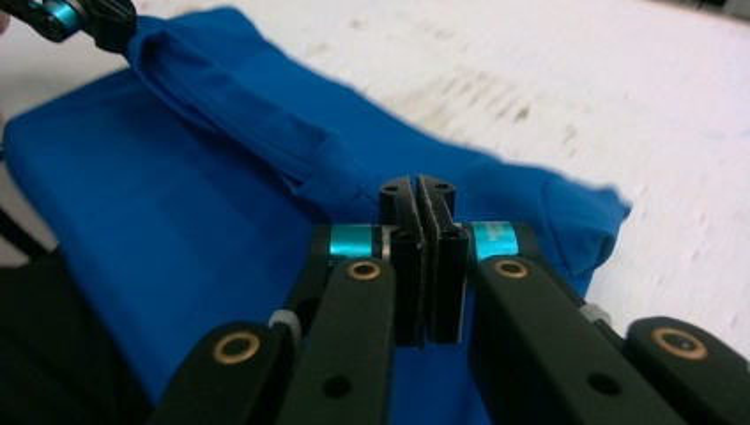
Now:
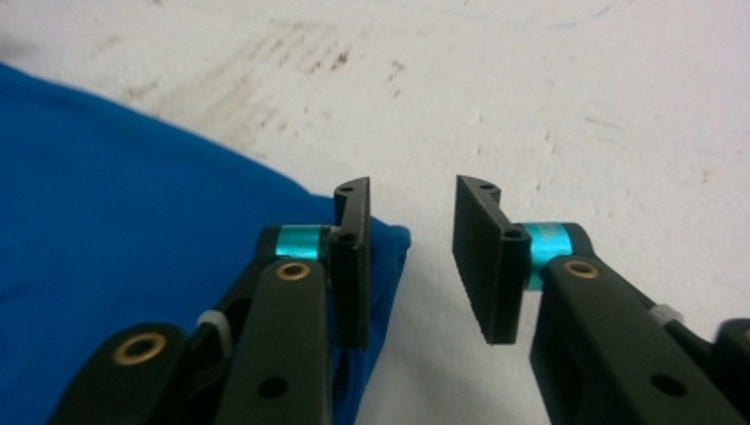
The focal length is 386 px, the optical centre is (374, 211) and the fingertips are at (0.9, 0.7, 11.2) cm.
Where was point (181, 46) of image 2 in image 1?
[383, 66]
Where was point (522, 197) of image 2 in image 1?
[679, 262]
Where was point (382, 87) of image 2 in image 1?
[560, 145]
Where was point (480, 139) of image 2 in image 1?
[644, 206]
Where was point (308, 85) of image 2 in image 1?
[496, 127]
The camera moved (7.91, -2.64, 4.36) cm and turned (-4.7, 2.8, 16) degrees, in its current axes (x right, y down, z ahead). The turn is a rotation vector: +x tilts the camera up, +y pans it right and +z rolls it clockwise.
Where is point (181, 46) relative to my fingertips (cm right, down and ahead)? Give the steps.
Match in image 1: (383, 66)
Lens distortion: small
With the camera's turn undone = (383, 66) rotated by (4.7, -2.8, -16) degrees = (318, 35)
Shift in x = 318 - 181 = 137 px
Pixels from centre = 318 - 374 = -56 px
Depth = (focal length · move right - pixels from centre · move ahead) / shift = (386 · 7.91 - (-56) · 4.36) / 137 = (3053.26 - (-244.16)) / 137 = 3297.42 / 137 = 24.1 cm
Right of the camera ≈ -12.2 cm
Down from the camera ≈ -10.4 cm
From the fingertips = (right, down, depth) - fingertips = (-12.2, -10.4, 24.1) - (0.9, 0.7, 11.2) = (-13.1, -11.1, 12.9) cm
Between the fingers? no
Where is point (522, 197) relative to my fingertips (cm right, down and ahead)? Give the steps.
Match in image 1: (679, 262)
Lens distortion: small
With the camera's turn undone = (679, 262) rotated by (4.7, -2.8, -16) degrees = (648, 149)
Shift in x = 648 - 522 = 126 px
Pixels from centre = 648 - 374 = 274 px
Depth = (focal length · move right - pixels from centre · move ahead) / shift = (386 · 7.91 - 274 · 4.36) / 126 = (3053.26 - 1194.64) / 126 = 1858.62 / 126 = 14.8 cm
Right of the camera = (x - centre x) · depth / focal length = (522 - 374) · 14.8 / 386 = 5.7 cm
Down from the camera = (y - centre y) · depth / focal length = (197 - 211) · 14.8 / 386 = -0.5 cm
From the fingertips = (right, down, depth) - fingertips = (5.7, -0.5, 14.8) - (0.9, 0.7, 11.2) = (4.8, -1.2, 3.6) cm
Between the fingers? no
